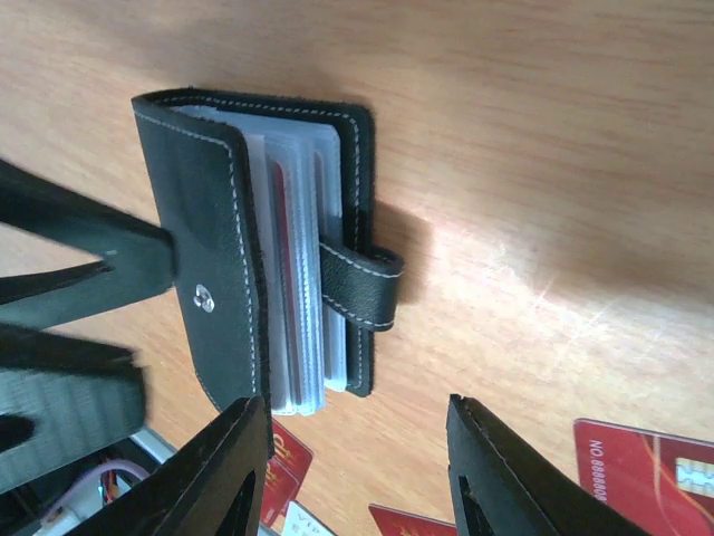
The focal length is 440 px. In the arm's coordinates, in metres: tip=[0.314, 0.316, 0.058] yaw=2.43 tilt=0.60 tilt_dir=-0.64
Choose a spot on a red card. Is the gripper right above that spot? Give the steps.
Red card: at (655, 477)
Going straight down, the gripper lands at: (447, 317)
Gap right in the image ≈ 0.060 m
Gap up in the image ≈ -0.029 m
Image right, in the arm's axes = (cos(yaw), sin(yaw)) = (cos(2.43), sin(2.43)) = (-0.757, 0.653)
Image up, in the arm's axes = (-sin(yaw), cos(yaw)) = (-0.653, -0.757)
Move = gap right · image right + gap up · image up = 0.060 · (-0.757, 0.653) + (-0.029) · (-0.653, -0.757) = (-0.026, 0.061) m
Goal = tip + move = (0.314, 0.316) + (-0.026, 0.061) = (0.288, 0.377) m
Distance to move = √((-0.026)² + 0.061²) = 0.066 m
Lined up (within 0.02 m)? 0.066 ≥ 0.02, so no
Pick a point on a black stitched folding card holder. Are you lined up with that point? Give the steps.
Black stitched folding card holder: at (263, 179)
Going straight down, the gripper lands at: (447, 317)
Gap right in the image ≈ -0.039 m
Gap up in the image ≈ 0.043 m
Image right, in the arm's axes = (cos(yaw), sin(yaw)) = (cos(2.43), sin(2.43)) = (-0.757, 0.653)
Image up, in the arm's axes = (-sin(yaw), cos(yaw)) = (-0.653, -0.757)
Move = gap right · image right + gap up · image up = -0.039 · (-0.757, 0.653) + 0.043 · (-0.653, -0.757) = (0.001, -0.058) m
Goal = tip + move = (0.314, 0.316) + (0.001, -0.058) = (0.315, 0.258) m
Distance to move = √(0.001² + (-0.058)²) = 0.058 m
Lined up (within 0.02 m)? 0.058 ≥ 0.02, so no
